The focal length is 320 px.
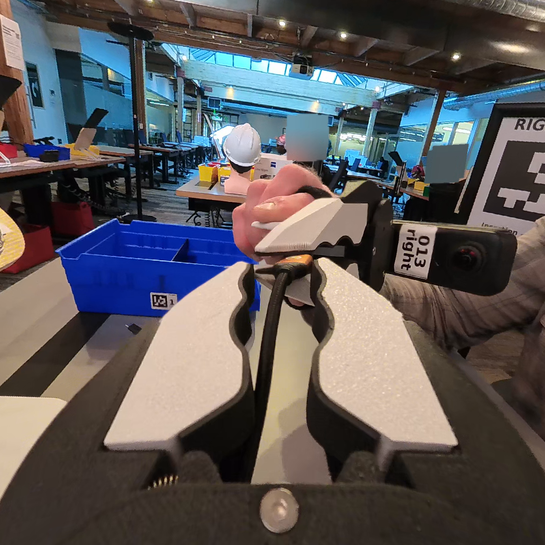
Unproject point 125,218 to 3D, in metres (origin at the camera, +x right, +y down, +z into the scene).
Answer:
(-1.748, -0.629, 3.880)

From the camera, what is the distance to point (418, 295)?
17.10 inches

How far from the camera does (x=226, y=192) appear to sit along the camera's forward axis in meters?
1.931

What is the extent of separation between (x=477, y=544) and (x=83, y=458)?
0.067 metres

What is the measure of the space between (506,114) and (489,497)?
2.859ft

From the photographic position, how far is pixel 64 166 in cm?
262.6

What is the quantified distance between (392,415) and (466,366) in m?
0.513

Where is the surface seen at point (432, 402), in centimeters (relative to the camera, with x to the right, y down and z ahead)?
(3.5, 2.9, 6.7)

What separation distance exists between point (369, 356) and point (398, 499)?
1.38 inches

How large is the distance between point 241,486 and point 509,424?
56 millimetres

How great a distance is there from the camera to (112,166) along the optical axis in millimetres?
3872

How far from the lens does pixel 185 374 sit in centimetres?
7.6

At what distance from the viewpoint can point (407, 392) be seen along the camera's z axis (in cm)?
7.0

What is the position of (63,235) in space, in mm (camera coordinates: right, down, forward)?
(-2041, -351, 3201)

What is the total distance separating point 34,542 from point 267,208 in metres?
0.161

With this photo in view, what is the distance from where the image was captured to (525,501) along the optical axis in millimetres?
50

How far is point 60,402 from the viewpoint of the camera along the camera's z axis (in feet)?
1.090

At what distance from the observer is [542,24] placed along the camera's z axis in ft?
12.358
